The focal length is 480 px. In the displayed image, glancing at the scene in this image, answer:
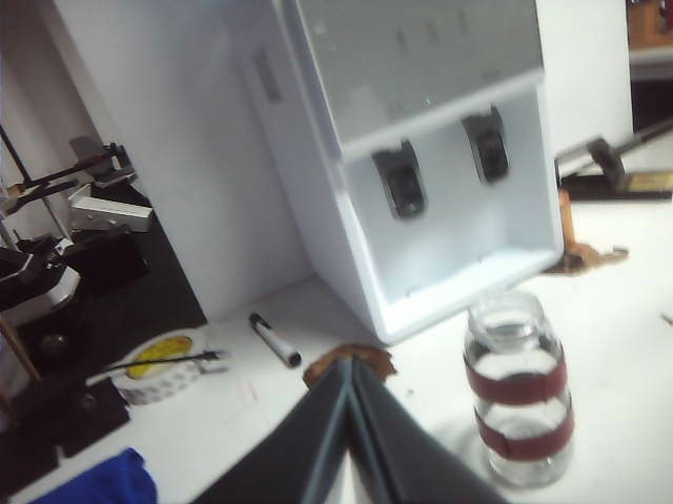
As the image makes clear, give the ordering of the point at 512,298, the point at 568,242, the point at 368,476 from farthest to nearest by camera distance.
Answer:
the point at 568,242
the point at 512,298
the point at 368,476

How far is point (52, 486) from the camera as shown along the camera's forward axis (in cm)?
50.4

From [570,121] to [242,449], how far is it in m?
0.735

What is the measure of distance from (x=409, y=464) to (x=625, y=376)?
41.0cm

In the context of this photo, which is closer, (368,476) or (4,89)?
(368,476)

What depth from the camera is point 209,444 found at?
48.9 cm

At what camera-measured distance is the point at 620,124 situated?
0.870 m

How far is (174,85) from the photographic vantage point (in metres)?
0.618

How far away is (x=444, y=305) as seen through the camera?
0.536 m

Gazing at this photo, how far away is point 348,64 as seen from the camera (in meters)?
0.401

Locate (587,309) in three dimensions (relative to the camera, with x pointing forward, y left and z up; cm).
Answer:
(48.4, -24.4, -5.6)

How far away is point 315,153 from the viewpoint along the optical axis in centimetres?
46.5

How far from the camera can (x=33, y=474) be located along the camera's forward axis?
52.2cm

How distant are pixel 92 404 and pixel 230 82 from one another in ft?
1.443

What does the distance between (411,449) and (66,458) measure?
0.610 meters

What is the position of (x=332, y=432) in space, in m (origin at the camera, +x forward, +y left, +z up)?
(0.077, 0.002, -0.029)

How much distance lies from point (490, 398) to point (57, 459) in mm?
499

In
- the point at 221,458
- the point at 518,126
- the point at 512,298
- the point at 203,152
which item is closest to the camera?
the point at 512,298

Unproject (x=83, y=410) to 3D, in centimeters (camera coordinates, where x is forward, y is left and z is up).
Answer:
(56.4, 30.8, -18.4)

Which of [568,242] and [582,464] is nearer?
[582,464]

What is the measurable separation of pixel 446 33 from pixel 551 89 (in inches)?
17.79

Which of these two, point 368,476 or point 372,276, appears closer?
point 368,476

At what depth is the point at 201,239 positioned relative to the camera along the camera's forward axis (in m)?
0.693
